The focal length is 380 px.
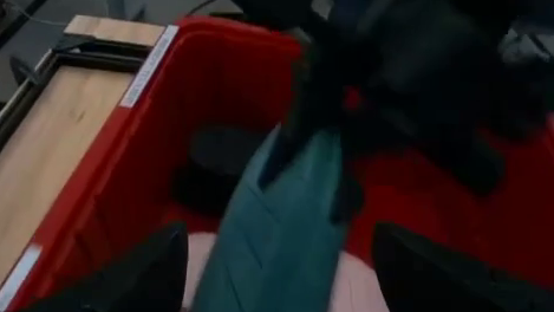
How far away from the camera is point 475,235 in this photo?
484 millimetres

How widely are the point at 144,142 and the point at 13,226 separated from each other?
0.793ft

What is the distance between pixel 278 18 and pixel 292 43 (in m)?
0.288

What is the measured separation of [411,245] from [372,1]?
0.150 m

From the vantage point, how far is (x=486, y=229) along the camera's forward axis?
46.7 centimetres

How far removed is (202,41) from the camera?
0.464 meters

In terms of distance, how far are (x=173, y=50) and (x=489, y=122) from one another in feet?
1.111

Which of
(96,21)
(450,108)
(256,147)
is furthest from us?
(96,21)

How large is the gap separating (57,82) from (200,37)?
0.336m

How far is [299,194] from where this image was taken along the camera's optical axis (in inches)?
8.20

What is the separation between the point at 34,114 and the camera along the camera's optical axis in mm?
578

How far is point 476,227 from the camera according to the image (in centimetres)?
48.5

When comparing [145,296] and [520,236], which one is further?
[520,236]

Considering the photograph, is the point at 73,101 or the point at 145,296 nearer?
the point at 145,296

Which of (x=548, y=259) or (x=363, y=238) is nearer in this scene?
(x=548, y=259)

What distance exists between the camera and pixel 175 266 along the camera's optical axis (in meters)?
0.088

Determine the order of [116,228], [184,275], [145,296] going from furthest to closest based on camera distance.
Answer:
[116,228]
[184,275]
[145,296]

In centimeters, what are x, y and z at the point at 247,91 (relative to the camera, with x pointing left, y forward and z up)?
(4.0, 50.6, 8.4)

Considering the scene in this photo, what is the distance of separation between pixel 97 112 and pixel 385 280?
607 mm

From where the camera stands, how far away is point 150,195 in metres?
0.409

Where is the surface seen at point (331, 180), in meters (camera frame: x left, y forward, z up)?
(-0.031, 0.223, -0.014)

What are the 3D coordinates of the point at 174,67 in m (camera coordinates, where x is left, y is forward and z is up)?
(0.114, 0.421, 0.097)

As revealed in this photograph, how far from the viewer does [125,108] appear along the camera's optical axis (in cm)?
33.3
